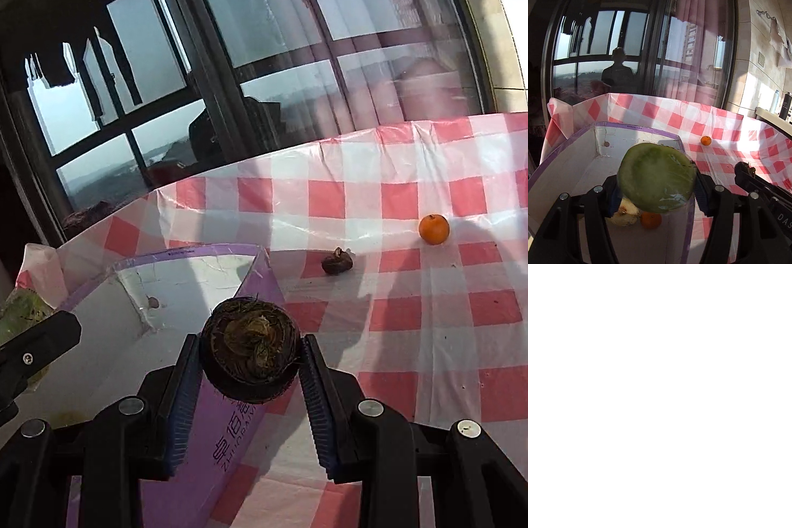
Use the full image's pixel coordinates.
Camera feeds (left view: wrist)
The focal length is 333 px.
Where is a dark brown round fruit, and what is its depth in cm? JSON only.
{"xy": [248, 346], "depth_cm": 11.0}
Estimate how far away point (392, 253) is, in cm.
43.6
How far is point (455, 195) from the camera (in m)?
0.41
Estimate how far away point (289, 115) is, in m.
0.64
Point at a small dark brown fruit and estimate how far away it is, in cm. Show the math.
Location: (338, 261)
Endpoints: (325, 273), (351, 252)
Size in the image = √((351 − 325)² + (273 − 252)²) = 33 px
Actual size ≈ 4.6 cm
Distance from the camera = focal length × actual size ÷ size in the image = 333 × 4.6 ÷ 33 = 46.4 cm
